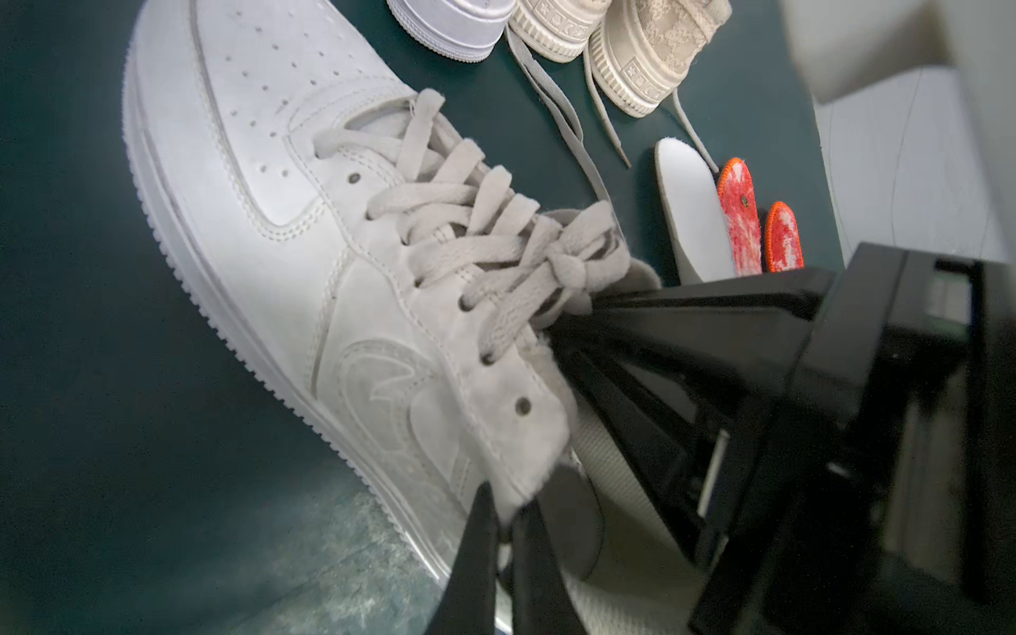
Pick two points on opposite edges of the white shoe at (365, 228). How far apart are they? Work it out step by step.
Actual span ≈ 9.9 cm
Opposite edges: (231, 348), (464, 140)
Span in the image = √((464 - 231)² + (348 - 140)²) = 312 px
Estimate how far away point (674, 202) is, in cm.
28.6
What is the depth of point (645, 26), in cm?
24.4
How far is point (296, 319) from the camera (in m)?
0.10
